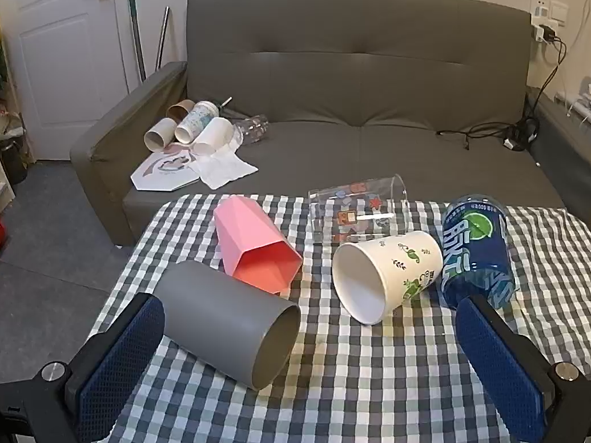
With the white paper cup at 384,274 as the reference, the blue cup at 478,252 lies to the right in the picture.
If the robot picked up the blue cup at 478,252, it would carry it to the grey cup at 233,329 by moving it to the left in the frame.
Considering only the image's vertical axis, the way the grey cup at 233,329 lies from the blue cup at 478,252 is down.
